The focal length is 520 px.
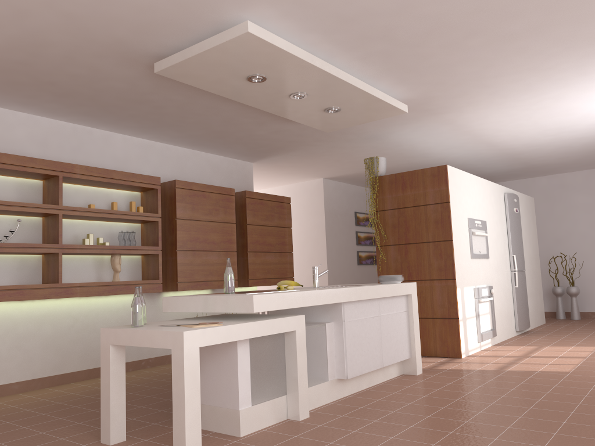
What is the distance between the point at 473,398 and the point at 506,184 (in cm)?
688

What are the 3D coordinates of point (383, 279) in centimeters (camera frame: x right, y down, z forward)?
(75, 49, 452)

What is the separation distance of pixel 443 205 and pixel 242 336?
3239 mm

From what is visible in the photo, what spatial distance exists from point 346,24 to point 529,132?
3.81m

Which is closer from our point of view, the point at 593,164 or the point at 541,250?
the point at 593,164

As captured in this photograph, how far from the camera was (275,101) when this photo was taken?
4.32 metres

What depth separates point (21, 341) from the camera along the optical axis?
4.50 metres

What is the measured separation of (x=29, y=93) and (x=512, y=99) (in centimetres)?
434

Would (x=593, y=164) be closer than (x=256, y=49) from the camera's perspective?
No

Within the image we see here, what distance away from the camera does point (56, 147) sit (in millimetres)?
4927

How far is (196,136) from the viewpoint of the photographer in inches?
225

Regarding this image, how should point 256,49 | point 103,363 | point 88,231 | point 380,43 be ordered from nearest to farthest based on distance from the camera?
1. point 103,363
2. point 256,49
3. point 380,43
4. point 88,231

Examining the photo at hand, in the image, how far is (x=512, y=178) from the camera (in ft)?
30.6

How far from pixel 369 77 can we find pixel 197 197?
8.17ft

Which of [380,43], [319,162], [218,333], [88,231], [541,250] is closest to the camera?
[218,333]

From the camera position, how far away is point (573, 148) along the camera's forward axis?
7.13 meters

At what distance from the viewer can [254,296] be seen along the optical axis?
9.62ft

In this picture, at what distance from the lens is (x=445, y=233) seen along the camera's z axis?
5.38m

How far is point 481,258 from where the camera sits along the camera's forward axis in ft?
19.6

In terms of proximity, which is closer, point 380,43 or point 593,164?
point 380,43

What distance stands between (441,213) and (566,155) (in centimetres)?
337

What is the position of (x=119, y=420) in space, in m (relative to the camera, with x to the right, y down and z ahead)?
(-1.01, 1.13, 2.94)

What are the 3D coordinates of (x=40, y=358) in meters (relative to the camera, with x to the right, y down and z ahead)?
(-2.30, 1.21, 4.62)
